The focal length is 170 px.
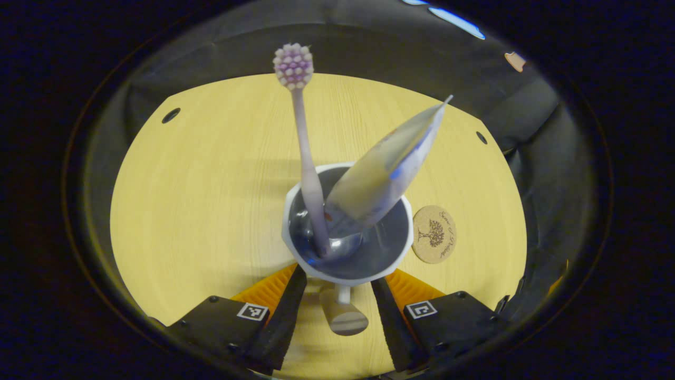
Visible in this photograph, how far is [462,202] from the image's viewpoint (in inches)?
9.98

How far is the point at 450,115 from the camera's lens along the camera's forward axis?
0.371 meters

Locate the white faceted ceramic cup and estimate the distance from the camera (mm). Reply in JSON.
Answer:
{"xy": [303, 259], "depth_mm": 92}

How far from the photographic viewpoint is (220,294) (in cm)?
13.4

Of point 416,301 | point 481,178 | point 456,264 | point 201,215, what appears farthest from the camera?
point 481,178

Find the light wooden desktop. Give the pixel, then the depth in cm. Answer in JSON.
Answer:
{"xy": [201, 185], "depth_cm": 18.0}

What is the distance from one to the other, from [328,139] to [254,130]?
0.121 m

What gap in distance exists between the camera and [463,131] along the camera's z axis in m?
0.357

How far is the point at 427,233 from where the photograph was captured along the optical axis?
21.5 centimetres

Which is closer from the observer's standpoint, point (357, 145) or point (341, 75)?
point (357, 145)

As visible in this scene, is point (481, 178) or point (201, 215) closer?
point (201, 215)

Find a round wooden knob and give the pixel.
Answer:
(344, 317)

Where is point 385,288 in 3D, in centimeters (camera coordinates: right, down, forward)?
(3.4, 7.5, 9.9)

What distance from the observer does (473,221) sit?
0.245 m

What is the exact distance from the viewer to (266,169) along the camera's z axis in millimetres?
207

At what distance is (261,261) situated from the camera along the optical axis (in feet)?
0.539

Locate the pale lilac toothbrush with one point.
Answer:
(303, 153)

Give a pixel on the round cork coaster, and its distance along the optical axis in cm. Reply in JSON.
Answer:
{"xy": [433, 233], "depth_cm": 21.7}

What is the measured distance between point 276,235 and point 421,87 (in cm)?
55.0

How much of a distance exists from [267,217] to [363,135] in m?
0.201

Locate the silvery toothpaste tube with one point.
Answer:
(385, 174)

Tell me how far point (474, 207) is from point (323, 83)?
447 millimetres

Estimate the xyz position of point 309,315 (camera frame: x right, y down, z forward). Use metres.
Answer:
(-0.033, 0.162, 0.148)
